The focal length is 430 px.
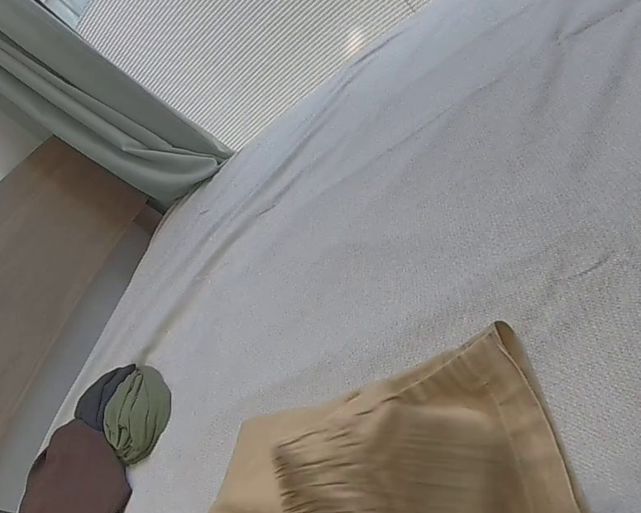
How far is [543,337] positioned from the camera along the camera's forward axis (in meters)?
0.206

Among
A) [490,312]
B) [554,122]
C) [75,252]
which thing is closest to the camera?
[490,312]

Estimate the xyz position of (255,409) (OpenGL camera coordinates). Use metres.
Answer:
(-0.058, -0.131, -0.353)

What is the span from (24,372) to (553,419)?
3.636 feet

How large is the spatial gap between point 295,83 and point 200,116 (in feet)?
1.031

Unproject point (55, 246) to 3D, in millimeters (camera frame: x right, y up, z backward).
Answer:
(-758, 45, -1119)

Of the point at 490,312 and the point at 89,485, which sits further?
the point at 89,485

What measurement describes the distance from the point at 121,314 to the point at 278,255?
619mm

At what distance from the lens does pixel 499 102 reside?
15.86 inches

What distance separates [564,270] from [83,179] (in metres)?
1.420

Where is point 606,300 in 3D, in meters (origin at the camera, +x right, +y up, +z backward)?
(0.147, -0.019, -0.192)

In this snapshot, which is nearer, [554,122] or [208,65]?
[554,122]

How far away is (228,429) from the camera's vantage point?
36.4cm

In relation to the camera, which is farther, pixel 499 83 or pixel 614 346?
pixel 499 83

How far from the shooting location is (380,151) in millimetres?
522

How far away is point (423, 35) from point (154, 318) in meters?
0.719

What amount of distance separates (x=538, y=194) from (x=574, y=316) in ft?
0.359

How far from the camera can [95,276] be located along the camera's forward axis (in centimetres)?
117.2

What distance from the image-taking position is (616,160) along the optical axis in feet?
0.802

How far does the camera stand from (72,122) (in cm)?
118.7

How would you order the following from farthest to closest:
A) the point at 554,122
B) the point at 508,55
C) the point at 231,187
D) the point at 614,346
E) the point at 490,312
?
the point at 231,187 → the point at 508,55 → the point at 554,122 → the point at 490,312 → the point at 614,346

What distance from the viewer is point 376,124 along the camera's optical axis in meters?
0.598

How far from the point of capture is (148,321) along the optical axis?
29.61 inches
